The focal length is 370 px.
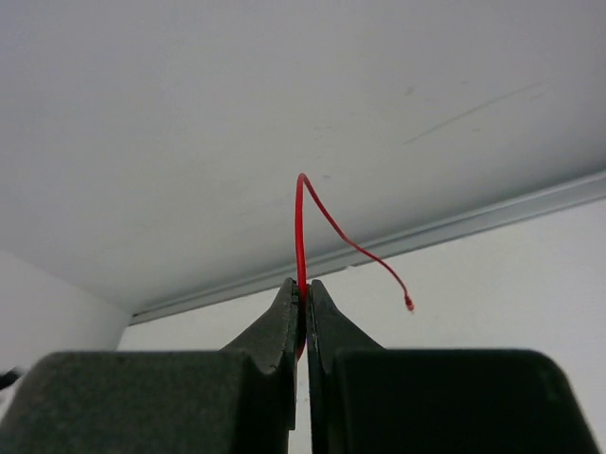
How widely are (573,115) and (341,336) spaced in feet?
1.65

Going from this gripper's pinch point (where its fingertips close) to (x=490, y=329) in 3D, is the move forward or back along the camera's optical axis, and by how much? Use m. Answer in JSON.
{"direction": "forward", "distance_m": 0.294}

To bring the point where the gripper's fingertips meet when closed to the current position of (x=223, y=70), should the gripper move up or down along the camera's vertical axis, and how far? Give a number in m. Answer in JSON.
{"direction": "up", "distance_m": 0.218}

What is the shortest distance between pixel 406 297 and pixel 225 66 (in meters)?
0.39

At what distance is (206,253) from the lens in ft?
2.48

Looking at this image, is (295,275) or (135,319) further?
(135,319)

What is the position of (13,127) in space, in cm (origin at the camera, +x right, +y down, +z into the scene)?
(-43.8, -15.5, 54.0)

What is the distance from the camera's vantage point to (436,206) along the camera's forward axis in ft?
1.92

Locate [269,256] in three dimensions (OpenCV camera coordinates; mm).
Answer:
(-79, 51, 740)

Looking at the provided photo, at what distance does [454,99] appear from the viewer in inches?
17.46

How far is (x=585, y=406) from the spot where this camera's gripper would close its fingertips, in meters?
0.37

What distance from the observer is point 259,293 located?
27.97 inches

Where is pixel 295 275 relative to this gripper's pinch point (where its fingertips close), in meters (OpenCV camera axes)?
(-0.023, 0.061, 0.556)

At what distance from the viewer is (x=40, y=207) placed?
0.69 meters

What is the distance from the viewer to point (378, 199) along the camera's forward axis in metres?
0.59

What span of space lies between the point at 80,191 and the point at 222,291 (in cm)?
33.7

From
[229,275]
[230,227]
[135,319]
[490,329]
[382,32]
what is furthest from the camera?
[135,319]

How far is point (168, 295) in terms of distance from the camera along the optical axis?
920 millimetres

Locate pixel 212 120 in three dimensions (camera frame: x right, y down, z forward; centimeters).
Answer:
(-13.1, -15.2, 50.3)

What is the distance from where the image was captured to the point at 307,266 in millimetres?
704

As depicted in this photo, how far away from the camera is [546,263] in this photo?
1.480ft

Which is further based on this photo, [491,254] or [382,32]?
[491,254]

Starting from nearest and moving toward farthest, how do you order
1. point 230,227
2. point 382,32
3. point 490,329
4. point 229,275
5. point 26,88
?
1. point 382,32
2. point 490,329
3. point 26,88
4. point 230,227
5. point 229,275

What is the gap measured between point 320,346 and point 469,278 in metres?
0.47

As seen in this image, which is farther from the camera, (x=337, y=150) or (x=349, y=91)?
(x=337, y=150)

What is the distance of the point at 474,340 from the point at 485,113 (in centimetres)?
27.9

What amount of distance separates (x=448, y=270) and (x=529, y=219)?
13.0 cm
